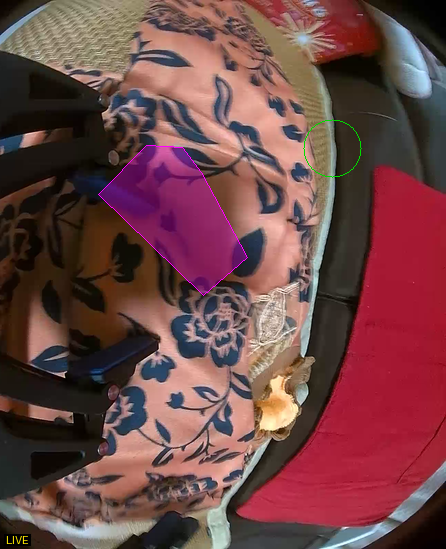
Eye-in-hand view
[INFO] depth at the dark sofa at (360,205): 9.7 inches
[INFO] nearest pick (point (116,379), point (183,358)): Point (116,379)
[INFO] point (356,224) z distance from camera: 9.9 inches
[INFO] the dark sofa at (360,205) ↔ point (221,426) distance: 13.0 inches
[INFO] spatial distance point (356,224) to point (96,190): 12.7 inches
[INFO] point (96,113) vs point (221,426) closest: Point (96,113)
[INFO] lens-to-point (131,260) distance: 4.0 inches
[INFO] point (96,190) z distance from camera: 2.9 inches
